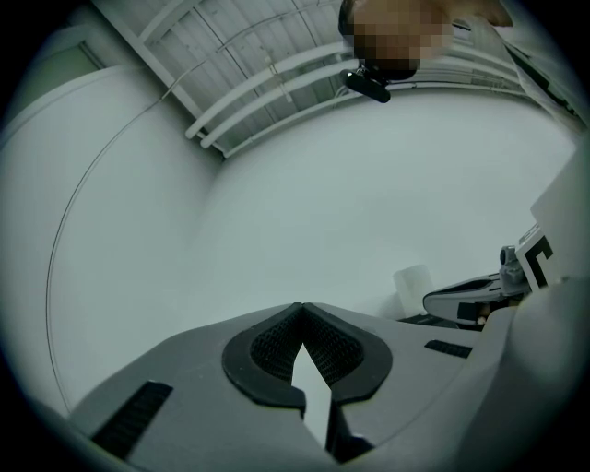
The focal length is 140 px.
the spot at pixel (x=241, y=322) depth - 7.5 cm
nearer of the spot at pixel (x=304, y=305) and the spot at pixel (x=332, y=138) - The spot at pixel (x=304, y=305)
farther of the spot at pixel (x=267, y=114) and the spot at pixel (x=362, y=222) - The spot at pixel (x=267, y=114)
distance from camera to the spot at pixel (x=426, y=221) - 35.0 cm
measured distance the spot at pixel (x=267, y=114) to the spot at pixel (x=339, y=256) - 155.5 cm
Distance (the spot at pixel (x=426, y=221), the spot at pixel (x=362, y=222)) - 21.4 cm
range to the spot at pixel (x=339, y=256) - 42.7 cm
